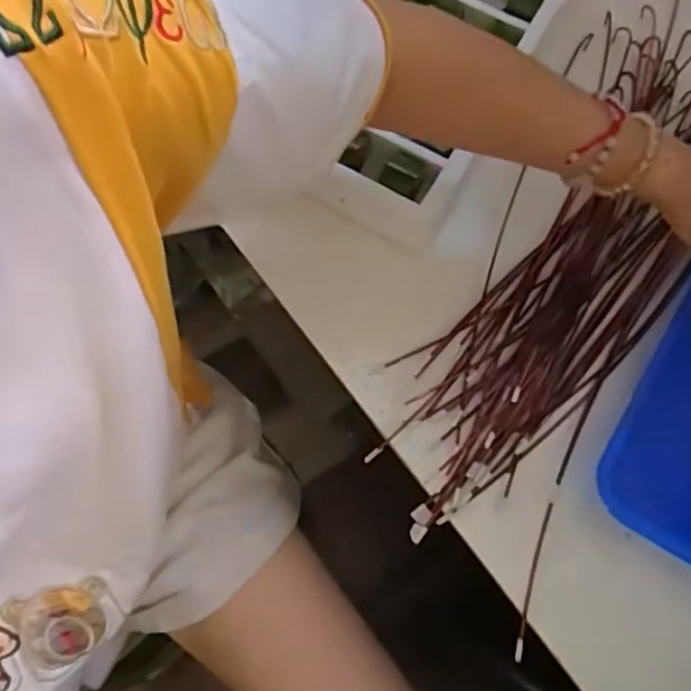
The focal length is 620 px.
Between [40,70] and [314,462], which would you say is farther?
[314,462]

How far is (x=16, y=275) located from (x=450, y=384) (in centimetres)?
30.3

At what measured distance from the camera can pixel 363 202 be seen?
1.466 feet

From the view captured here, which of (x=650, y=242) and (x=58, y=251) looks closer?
(x=58, y=251)

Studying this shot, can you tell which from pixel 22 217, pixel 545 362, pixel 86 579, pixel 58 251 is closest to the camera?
pixel 22 217

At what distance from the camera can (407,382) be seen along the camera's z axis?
1.448 feet

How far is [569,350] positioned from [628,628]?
184 mm

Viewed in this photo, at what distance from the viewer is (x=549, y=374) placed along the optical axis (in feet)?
1.488

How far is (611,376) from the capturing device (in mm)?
448

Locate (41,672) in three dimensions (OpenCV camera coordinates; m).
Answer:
(-0.198, 0.212, 0.416)

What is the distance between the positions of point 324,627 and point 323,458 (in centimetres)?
57.9

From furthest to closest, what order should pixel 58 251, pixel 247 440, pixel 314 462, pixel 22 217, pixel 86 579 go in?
pixel 314 462, pixel 247 440, pixel 86 579, pixel 58 251, pixel 22 217

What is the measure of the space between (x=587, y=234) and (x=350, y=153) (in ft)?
0.655

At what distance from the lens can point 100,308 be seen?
0.251 metres

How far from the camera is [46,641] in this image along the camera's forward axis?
0.410m

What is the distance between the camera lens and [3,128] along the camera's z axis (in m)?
0.167

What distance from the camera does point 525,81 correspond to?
320 millimetres

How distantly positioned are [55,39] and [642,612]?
1.450 ft

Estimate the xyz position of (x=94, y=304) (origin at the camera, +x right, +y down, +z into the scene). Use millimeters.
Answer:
(-101, -17, 247)

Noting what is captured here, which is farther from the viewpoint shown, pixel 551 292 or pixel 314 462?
pixel 314 462

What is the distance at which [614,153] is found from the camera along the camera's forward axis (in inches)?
13.72

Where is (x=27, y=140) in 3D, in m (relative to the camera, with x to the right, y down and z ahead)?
(-0.093, -0.060, 0.177)

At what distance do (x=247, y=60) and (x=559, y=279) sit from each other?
322mm
